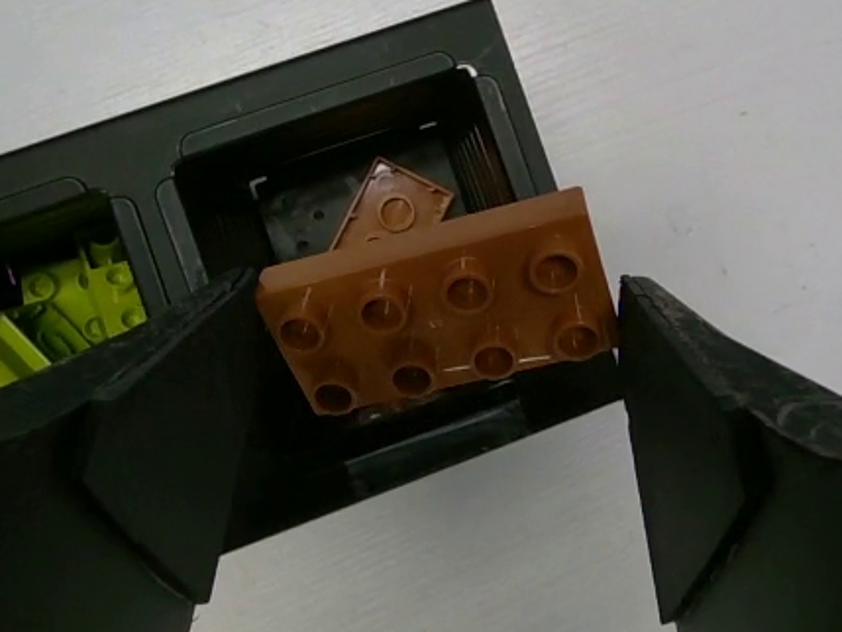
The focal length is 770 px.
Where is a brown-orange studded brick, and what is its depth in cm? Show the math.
Position in the image: (497, 291)
Edges: (284, 351), (601, 267)
Size in pixels = sqrt((601 - 284)^2 + (351 - 267)^2) = 328 px
Real size: about 6.0 cm
Distance from the camera = focal length * real size / size in pixels = 770 * 6.0 / 328 = 14.1 cm
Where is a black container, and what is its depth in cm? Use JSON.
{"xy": [171, 187], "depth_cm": 18.1}
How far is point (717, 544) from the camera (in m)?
0.089
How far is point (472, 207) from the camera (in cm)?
27.7
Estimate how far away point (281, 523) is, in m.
0.183
